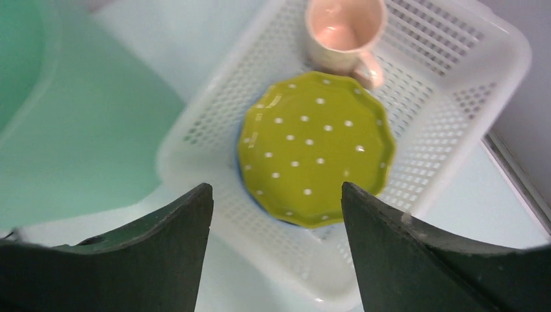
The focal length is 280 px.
For my lab report, what is the width of the yellow-green dotted plate? Tell me briefly. That'd be about 192 millimetres.
Which is at less depth: the yellow-green dotted plate or the mint-green bin? Tell me briefly. The mint-green bin is nearer the lens.
